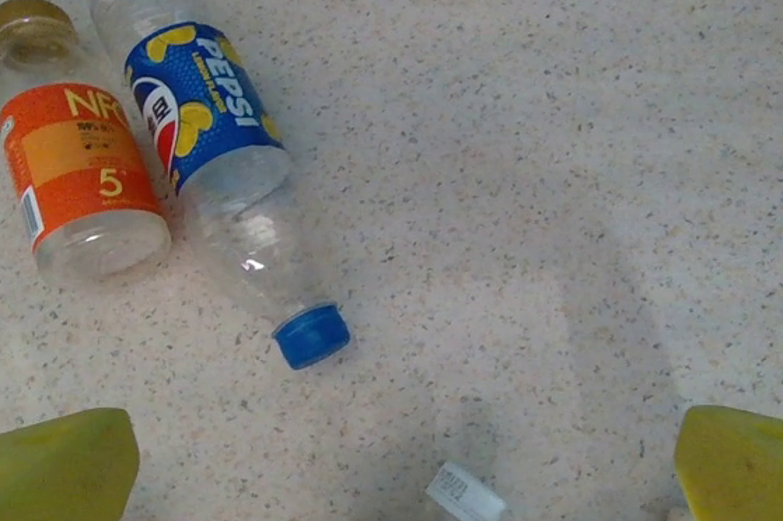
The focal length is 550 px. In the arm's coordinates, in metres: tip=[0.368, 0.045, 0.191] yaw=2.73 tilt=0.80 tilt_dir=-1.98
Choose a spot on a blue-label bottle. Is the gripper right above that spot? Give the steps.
Blue-label bottle: at (205, 101)
Going straight down, the gripper lands at: (403, 430)
Gap right in the image ~ -0.089 m
Gap up in the image ~ 0.142 m
Image right, in the arm's axes = (cos(yaw), sin(yaw)) = (cos(2.73), sin(2.73)) = (-0.916, 0.400)
Image up, in the arm's axes = (-sin(yaw), cos(yaw)) = (-0.400, -0.916)
Move = gap right * image right + gap up * image up = -0.089 * (-0.916, 0.400) + 0.142 * (-0.400, -0.916) = (0.025, -0.166) m
New position = tip + move = (0.368, 0.045) + (0.025, -0.166) = (0.393, -0.121) m
Length of the move = sqrt(0.025**2 + (-0.166)**2) = 0.168 m
Lined up (within 0.02 m)? 0.168 >= 0.02, so no
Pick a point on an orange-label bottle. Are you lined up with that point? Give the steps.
Orange-label bottle: at (79, 163)
Going straight down, the gripper lands at: (403, 430)
Gap right in the image ~ -0.144 m
Gap up in the image ~ 0.113 m
Image right, in the arm's axes = (cos(yaw), sin(yaw)) = (cos(2.73), sin(2.73)) = (-0.916, 0.400)
Image up, in the arm's axes = (-sin(yaw), cos(yaw)) = (-0.400, -0.916)
Move = gap right * image right + gap up * image up = -0.144 * (-0.916, 0.400) + 0.113 * (-0.400, -0.916) = (0.087, -0.161) m
New position = tip + move = (0.368, 0.045) + (0.087, -0.161) = (0.455, -0.116) m
Length of the move = sqrt(0.087**2 + (-0.161)**2) = 0.183 m
Lined up (within 0.02 m)? 0.183 >= 0.02, so no
